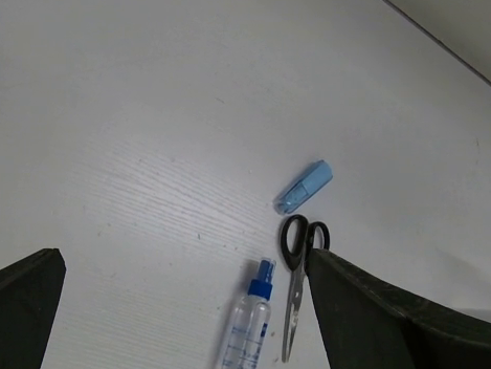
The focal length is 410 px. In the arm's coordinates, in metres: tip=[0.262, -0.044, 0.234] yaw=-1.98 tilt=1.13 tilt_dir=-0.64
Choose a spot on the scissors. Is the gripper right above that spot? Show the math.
Scissors: pixel (296, 256)
Where the gripper would land: (80, 275)
Error right in the picture ≈ 0.228 m
Error up in the picture ≈ 0.022 m
Picture right, in the arm's axes = (cos(yaw), sin(yaw)) = (cos(-1.98), sin(-1.98)) = (-0.398, -0.917)
Picture up, in the arm's axes = (-sin(yaw), cos(yaw)) = (0.917, -0.398)
Move = error right × picture right + error up × picture up = 0.228 × (-0.398, -0.917) + 0.022 × (0.917, -0.398) = (-0.071, -0.218) m
Goal = tip + move = (0.262, -0.044) + (-0.071, -0.218) = (0.191, -0.262) m
Distance to move = √((-0.071)² + (-0.218)²) = 0.229 m
Lined up (within 0.02 m)? 0.229 ≥ 0.02, so no
